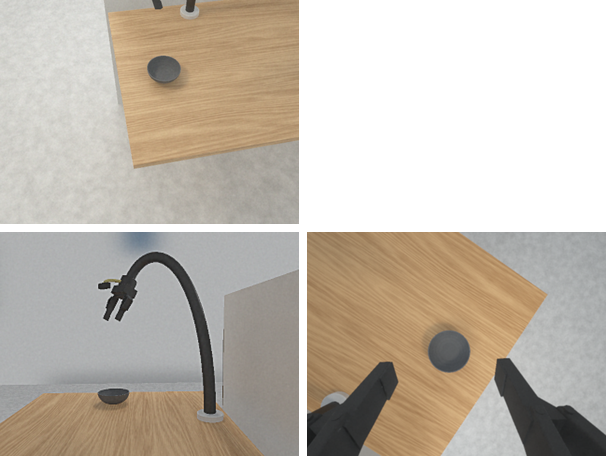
The bowl at column 449, row 351 is how far from point column 341, row 340? Round it. Tell me briefly.
~0.36 m
How far from the camera would you say the bowl at column 449, row 351 is? Round it. Tell me briefly.
Depth: 0.46 m.
Which of these is closer to the viewer: point column 316, row 318 or point column 549, row 382? Tell me briefly.
Point column 316, row 318 is nearer the lens.
